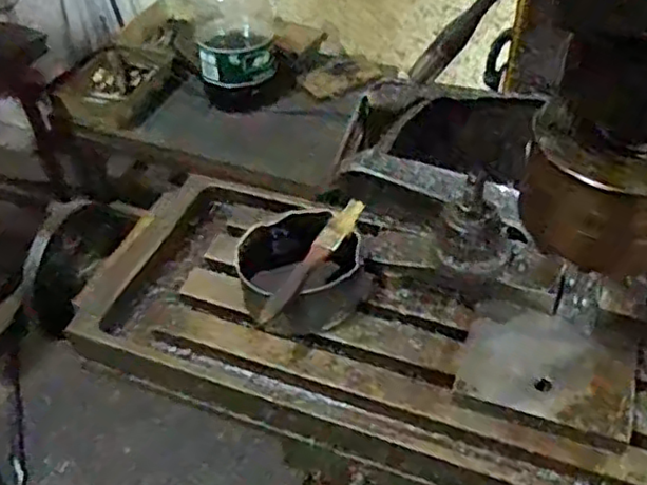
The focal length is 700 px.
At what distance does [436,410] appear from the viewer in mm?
554

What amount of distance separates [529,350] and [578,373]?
40 mm

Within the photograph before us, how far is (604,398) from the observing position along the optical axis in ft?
1.767

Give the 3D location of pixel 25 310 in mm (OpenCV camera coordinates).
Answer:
(-747, 171, 1711)

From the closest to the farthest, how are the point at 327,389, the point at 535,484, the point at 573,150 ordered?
the point at 573,150
the point at 535,484
the point at 327,389

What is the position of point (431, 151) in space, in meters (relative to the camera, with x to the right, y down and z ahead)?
(0.131, -0.111, 0.863)

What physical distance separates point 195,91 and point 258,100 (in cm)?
14.7

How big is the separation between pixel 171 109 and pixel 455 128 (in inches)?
37.42

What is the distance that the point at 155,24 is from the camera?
6.230 feet

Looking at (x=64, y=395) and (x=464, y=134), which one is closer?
(x=464, y=134)

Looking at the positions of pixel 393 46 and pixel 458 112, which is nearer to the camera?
pixel 458 112

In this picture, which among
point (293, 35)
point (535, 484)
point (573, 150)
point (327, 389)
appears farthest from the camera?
point (293, 35)

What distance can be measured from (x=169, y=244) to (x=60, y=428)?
1006mm

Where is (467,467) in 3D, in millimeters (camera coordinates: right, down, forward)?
(108, 170, 529)

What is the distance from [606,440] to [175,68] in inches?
61.66

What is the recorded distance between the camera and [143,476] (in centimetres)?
147.9

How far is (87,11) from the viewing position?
7.050 ft

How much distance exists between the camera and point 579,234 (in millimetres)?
503

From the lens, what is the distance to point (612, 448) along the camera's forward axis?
20.31 inches

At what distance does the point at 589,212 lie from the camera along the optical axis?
0.490 meters

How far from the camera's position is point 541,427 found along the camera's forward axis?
532 millimetres

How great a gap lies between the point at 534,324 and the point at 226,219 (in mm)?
339

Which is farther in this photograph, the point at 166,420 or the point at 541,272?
the point at 166,420
